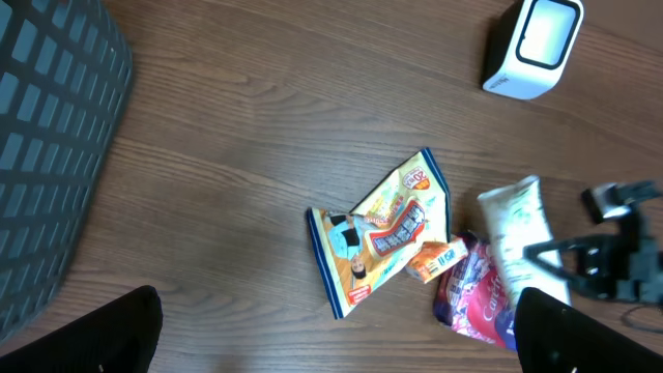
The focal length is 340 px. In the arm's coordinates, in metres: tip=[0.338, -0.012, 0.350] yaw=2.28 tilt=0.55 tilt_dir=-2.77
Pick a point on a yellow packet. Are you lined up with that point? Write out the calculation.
Yellow packet: at (367, 239)
Spot straight below the gripper: (279, 227)
Gap right in the image ≈ 0.107 m
Gap up in the image ≈ -0.013 m
Image right, in the arm's axes = (cos(yaw), sin(yaw)) = (cos(2.28), sin(2.28)) = (-0.651, 0.759)
Image up, in the arm's axes = (-sin(yaw), cos(yaw)) = (-0.759, -0.651)
Move = gap right × image right + gap up × image up = 0.107 × (-0.651, 0.759) + (-0.013) × (-0.759, -0.651) = (-0.060, 0.090) m
New position = tip + move = (0.338, -0.012) + (-0.060, 0.090) = (0.278, 0.078) m
Distance to move = √((-0.060)² + 0.090²) = 0.108 m
Lined up (within 0.02 m)? 0.108 ≥ 0.02, so no
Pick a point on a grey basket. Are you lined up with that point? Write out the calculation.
Grey basket: at (65, 53)
Spot straight below the gripper: (279, 227)
Gap right in the image ≈ -0.182 m
Gap up in the image ≈ 0.152 m
Image right, in the arm's axes = (cos(yaw), sin(yaw)) = (cos(2.28), sin(2.28)) = (-0.651, 0.759)
Image up, in the arm's axes = (-sin(yaw), cos(yaw)) = (-0.759, -0.651)
Move = gap right × image right + gap up × image up = -0.182 × (-0.651, 0.759) + 0.152 × (-0.759, -0.651) = (0.003, -0.237) m
New position = tip + move = (0.338, -0.012) + (0.003, -0.237) = (0.341, -0.249) m
Distance to move = √(0.003² + (-0.237)²) = 0.237 m
Lined up (within 0.02 m)? 0.237 ≥ 0.02, so no
